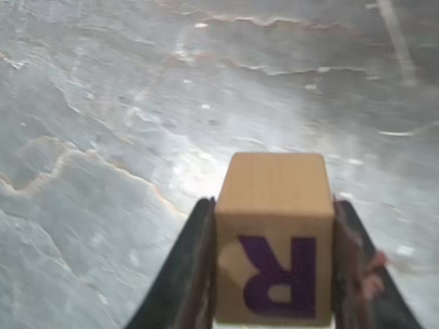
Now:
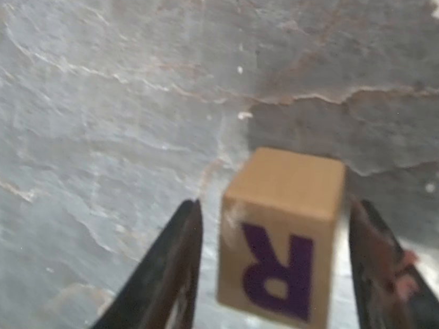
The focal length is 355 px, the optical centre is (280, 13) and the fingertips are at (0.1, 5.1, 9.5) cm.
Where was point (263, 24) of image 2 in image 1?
out of view
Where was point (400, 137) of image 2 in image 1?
[298, 52]
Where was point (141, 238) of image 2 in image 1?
[105, 105]
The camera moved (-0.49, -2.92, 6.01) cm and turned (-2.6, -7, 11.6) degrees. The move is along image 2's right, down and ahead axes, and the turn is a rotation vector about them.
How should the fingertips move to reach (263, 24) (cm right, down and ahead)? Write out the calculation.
In image 1: out of view, so can't triangulate
Depth ≈ 11.8 cm
Right of the camera = (x − centre x) × depth / focal length = (263 − 280) × 11.8 / 355 = -0.6 cm
Down from the camera = (y − centre y) × depth / focal length = (24 − 13) × 11.8 / 355 = 0.4 cm
Offset = (right, down, depth) − fingertips = (-0.6, 0.4, 11.8) − (0.1, 5.1, 9.5) = (-0.7, -4.7, 2.3) cm
Would closing now pinch that exact spot? no
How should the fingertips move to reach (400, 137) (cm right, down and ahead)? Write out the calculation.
In image 1: (298, 52)
Lens distortion: small
Without the rotation = (298, 52) rotated by (2.6, 7, -11.6) degrees = (348, 27)
Disparity in y = 27 − 137 = -110 px
Pixels from centre = 27 − 13 = 14 px
Depth = (focal length × move down − pixels from centre × move ahead) / disparity = (355 × (-2.92) − 14 × 6.01) / (-110) = (-1036.6 − 84.14) / (-110) = -1120.74 / (-110) = 10.2 cm
Right of the camera ≈ 3.5 cm
Down from the camera ≈ 3.3 cm
Offset = (right, down, depth) − fingertips = (3.5, 3.3, 10.2) − (0.1, 5.1, 9.5) = (3.4, -1.8, 0.7) cm
Would closing now pinch that exact spot? maybe
